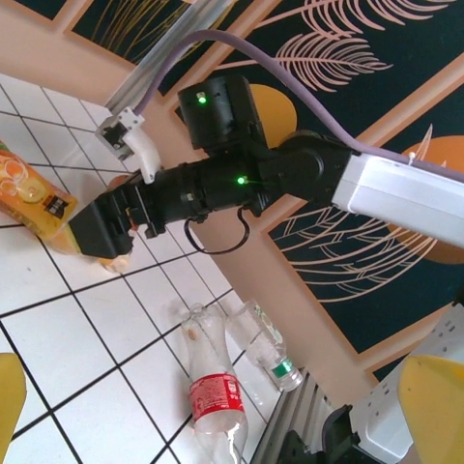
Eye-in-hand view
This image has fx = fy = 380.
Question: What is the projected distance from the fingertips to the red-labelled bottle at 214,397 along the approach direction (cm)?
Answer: 24.5

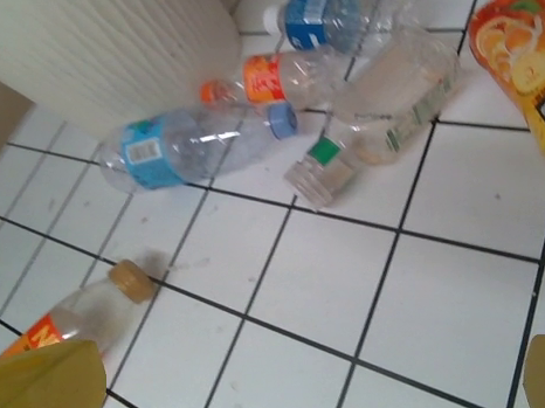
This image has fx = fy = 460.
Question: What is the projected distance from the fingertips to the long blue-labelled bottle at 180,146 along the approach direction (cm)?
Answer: 32.1

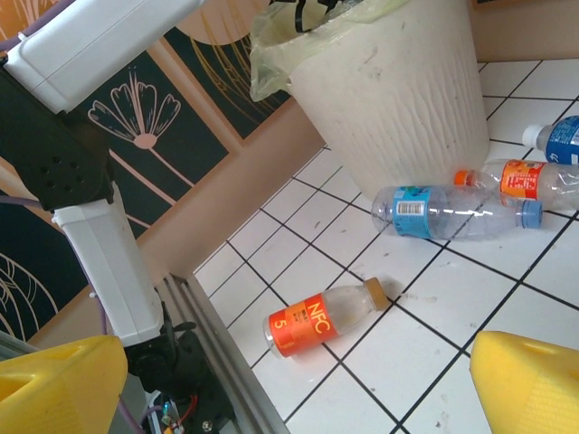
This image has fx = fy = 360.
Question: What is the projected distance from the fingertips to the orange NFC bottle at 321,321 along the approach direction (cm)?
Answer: 26.2

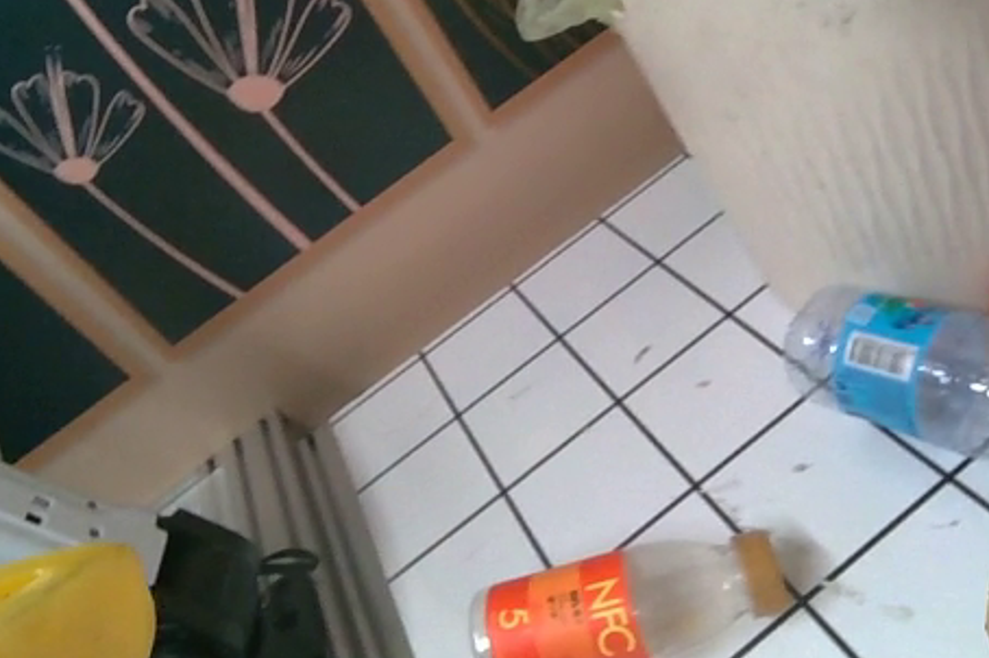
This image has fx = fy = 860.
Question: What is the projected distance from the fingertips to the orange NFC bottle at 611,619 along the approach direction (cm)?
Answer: 22.7

